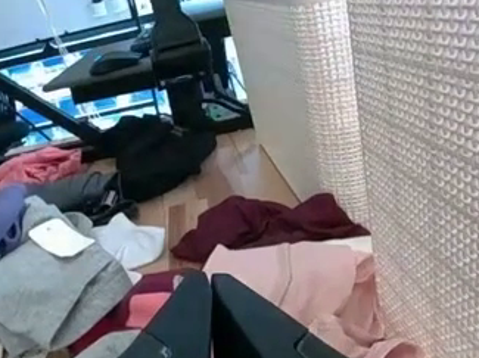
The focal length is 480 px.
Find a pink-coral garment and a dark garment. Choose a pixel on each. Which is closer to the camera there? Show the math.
Pink-coral garment: pixel (50, 164), depth ~ 71.6 cm
Dark garment: pixel (243, 223), depth ~ 41.4 cm
Comparison: 41.4 < 71.6
Answer: dark garment
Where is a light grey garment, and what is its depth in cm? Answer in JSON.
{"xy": [43, 295], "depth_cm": 34.6}
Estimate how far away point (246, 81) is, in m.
0.581
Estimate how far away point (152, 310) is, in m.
0.336
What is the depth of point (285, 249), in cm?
28.5
